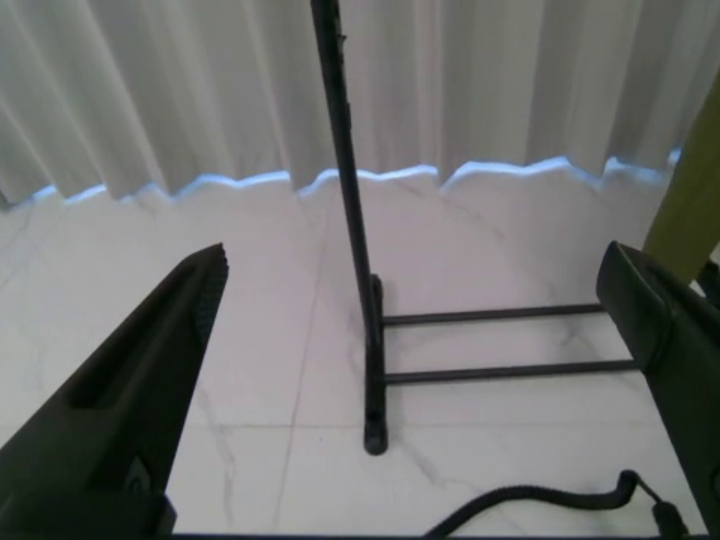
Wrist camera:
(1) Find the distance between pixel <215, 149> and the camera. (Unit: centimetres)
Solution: 147.9
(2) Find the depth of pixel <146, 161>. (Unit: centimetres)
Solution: 143.9
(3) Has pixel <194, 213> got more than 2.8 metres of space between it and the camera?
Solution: no
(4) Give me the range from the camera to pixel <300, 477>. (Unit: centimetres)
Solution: 81.0
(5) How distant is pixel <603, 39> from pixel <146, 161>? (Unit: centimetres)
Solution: 126.9
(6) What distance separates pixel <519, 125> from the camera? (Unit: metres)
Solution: 1.328
